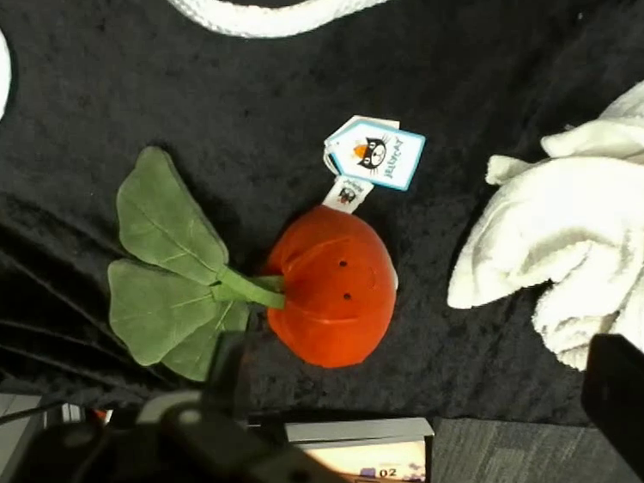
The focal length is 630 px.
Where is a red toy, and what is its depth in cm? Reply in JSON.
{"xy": [327, 289], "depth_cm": 31.6}
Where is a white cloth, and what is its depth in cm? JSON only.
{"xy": [641, 213], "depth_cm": 31.8}
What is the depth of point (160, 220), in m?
0.335
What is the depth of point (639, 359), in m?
0.138
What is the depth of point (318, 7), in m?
0.310
